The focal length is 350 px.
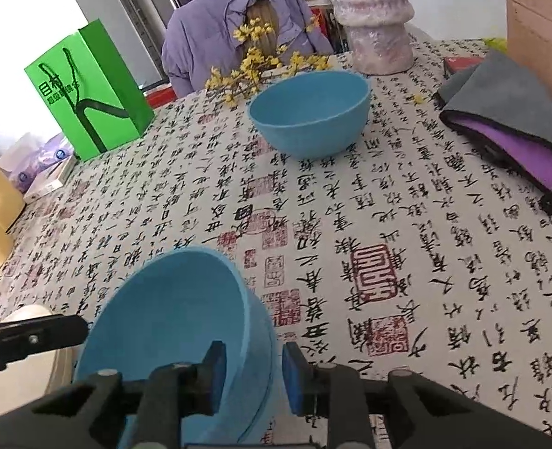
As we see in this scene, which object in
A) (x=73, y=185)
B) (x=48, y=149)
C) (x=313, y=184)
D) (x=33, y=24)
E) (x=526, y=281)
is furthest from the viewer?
(x=33, y=24)

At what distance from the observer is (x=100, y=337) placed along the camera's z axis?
0.196m

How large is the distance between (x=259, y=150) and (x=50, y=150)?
57.9 cm

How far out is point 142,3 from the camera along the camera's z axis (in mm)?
3257

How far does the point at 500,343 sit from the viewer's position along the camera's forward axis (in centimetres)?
20.4

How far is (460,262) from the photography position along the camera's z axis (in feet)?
0.858

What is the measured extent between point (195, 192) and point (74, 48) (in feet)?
1.341

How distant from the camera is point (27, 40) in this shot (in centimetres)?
212.4

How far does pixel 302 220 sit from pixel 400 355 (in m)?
0.169

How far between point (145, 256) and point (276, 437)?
260 millimetres

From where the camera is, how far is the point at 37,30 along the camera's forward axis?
208.1cm

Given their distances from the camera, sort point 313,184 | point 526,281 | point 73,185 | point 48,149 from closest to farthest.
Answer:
point 526,281 < point 313,184 < point 73,185 < point 48,149

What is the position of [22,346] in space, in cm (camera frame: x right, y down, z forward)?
(-12.9, 5.8, 13.3)

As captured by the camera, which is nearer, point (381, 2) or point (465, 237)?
point (465, 237)

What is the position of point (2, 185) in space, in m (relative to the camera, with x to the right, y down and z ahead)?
(-0.609, -0.111, 0.600)

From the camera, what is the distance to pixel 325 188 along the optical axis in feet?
1.223

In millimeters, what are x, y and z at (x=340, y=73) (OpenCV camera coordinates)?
(84, -196, 415)

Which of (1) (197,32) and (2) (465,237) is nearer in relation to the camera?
(2) (465,237)

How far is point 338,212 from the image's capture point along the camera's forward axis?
1.121ft

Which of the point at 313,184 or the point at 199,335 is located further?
the point at 313,184

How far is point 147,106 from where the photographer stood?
2.295 feet

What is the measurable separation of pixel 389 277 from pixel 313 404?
207 millimetres

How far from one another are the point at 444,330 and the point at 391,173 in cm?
18.4
